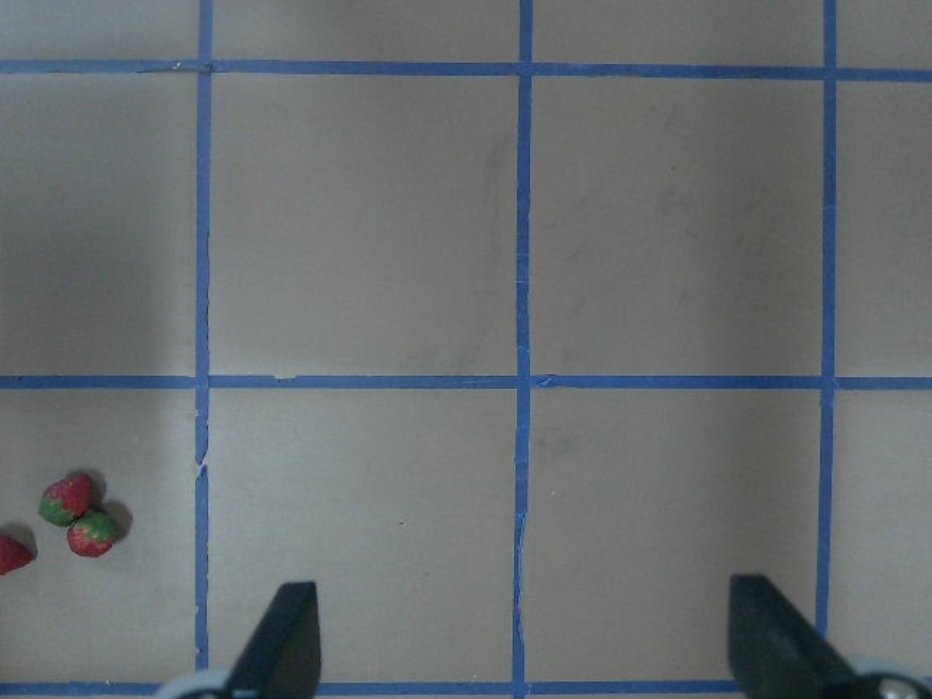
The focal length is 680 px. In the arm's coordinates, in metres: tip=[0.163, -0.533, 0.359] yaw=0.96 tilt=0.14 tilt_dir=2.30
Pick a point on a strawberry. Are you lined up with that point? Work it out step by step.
Strawberry: pixel (66, 498)
Spot straight below the gripper: (474, 444)
Error right in the picture: about -0.296 m
Error up in the picture: about -0.029 m
Picture right, in the arm's axes = (cos(yaw), sin(yaw)) = (cos(0.96), sin(0.96)) = (0.574, 0.819)
Picture up, in the arm's axes = (-sin(yaw), cos(yaw)) = (-0.819, 0.574)
Move = error right * picture right + error up * picture up = -0.296 * (0.574, 0.819) + (-0.029) * (-0.819, 0.574) = (-0.146, -0.259) m
Goal = tip + move = (0.163, -0.533) + (-0.146, -0.259) = (0.017, -0.792) m
Length of the move = sqrt((-0.146)^2 + (-0.259)^2) = 0.297 m
Lined up (within 0.02 m)? 0.297 >= 0.02, so no
